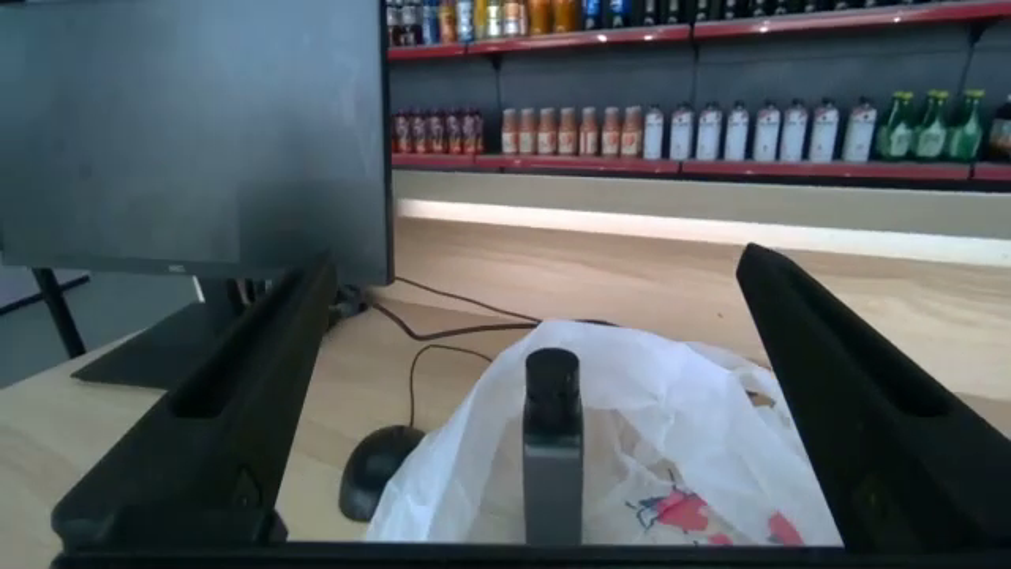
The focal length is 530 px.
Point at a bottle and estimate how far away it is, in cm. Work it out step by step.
Position in the image: (552, 451)
Edge pixels: (523, 446), (582, 446)
Span in pixels = 582 - 523 = 59 px
Real span ~ 3.3 cm
Depth = focal length * real span / span in pixels = 530 * 3.3 / 59 = 29.6 cm
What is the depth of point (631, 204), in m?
0.456
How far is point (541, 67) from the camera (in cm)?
197.3
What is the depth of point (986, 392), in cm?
46.6
